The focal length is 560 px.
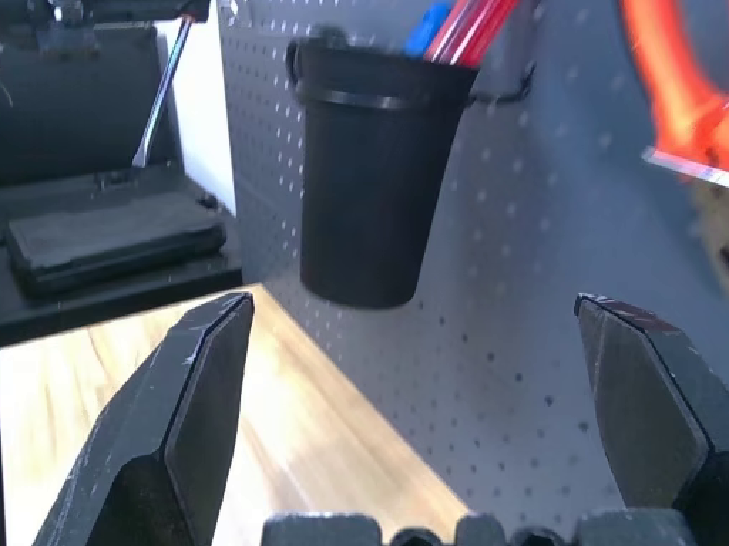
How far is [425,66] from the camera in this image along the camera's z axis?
8.86 inches

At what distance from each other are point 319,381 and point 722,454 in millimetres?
484

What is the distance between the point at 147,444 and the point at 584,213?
237 mm

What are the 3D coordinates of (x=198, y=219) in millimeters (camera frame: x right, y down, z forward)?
(-307, -100, 1052)

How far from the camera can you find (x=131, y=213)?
1073mm

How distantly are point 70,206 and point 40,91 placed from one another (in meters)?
0.386

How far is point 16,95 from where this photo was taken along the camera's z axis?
4.406 feet

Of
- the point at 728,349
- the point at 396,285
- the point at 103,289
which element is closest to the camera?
the point at 728,349

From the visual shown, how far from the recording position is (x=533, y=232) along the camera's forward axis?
0.976ft

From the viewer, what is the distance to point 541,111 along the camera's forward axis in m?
0.274

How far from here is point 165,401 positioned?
86 millimetres

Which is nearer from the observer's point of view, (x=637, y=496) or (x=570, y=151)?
(x=637, y=496)

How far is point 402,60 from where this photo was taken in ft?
0.731

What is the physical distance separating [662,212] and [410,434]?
0.949 ft

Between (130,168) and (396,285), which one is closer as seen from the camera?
(396,285)

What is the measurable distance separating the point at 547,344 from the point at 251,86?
0.429 meters

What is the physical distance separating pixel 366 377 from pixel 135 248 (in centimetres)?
60.5

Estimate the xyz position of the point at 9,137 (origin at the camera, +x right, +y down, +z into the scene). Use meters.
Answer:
(-0.857, -0.329, 1.365)

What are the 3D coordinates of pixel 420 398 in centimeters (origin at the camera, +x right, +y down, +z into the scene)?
(4.4, 9.7, 43.4)

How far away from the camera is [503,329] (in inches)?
13.16

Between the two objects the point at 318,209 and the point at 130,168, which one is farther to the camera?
the point at 130,168

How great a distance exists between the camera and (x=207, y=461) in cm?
9.4

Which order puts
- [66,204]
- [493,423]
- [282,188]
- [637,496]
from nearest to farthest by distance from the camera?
1. [637,496]
2. [493,423]
3. [282,188]
4. [66,204]
